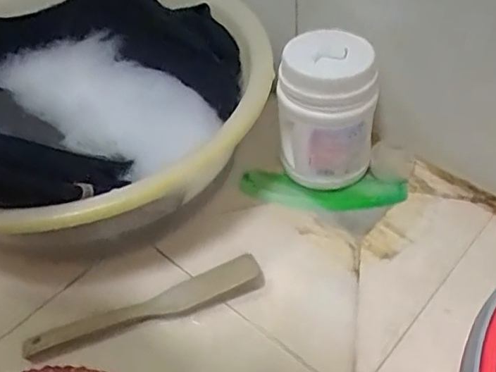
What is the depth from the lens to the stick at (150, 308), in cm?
54.7
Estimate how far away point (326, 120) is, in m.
0.580
